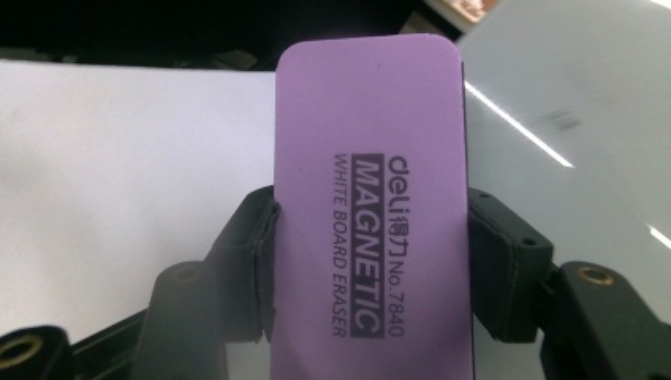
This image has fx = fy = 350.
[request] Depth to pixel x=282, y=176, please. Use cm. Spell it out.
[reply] Nine centimetres.
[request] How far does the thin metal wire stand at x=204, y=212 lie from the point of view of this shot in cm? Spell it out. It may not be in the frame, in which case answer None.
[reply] None
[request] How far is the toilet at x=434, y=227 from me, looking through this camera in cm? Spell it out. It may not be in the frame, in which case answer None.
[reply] None
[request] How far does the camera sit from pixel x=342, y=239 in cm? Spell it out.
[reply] Nine centimetres.
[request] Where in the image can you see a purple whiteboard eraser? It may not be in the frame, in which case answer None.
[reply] x=369, y=206
